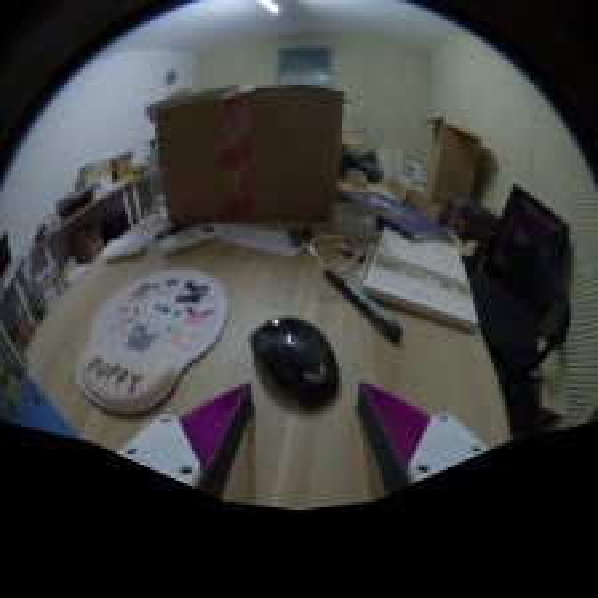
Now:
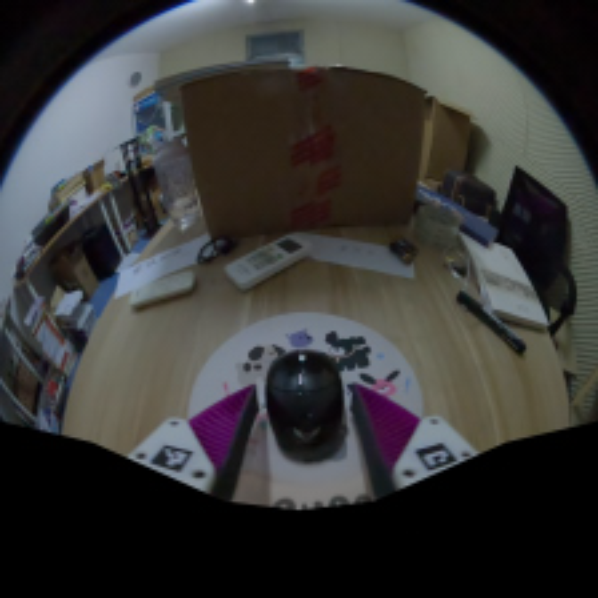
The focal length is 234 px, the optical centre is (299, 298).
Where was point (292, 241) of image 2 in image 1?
[212, 226]
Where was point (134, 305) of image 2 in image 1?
[107, 259]
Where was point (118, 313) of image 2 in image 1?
[97, 264]
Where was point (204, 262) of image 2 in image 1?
[156, 238]
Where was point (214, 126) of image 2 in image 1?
[172, 143]
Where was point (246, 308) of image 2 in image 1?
[160, 265]
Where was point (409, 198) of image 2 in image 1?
[328, 195]
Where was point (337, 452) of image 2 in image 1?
[144, 347]
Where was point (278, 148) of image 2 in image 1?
[211, 157]
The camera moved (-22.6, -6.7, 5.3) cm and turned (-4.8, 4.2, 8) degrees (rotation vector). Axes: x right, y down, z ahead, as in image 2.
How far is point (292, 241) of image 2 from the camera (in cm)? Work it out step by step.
Match in image 1: (212, 226)
Lens distortion: too large to triangulate
Depth ≈ 37.0 cm
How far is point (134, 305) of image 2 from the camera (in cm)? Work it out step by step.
Match in image 1: (107, 259)
Lens distortion: too large to triangulate
Depth ≈ 29.8 cm
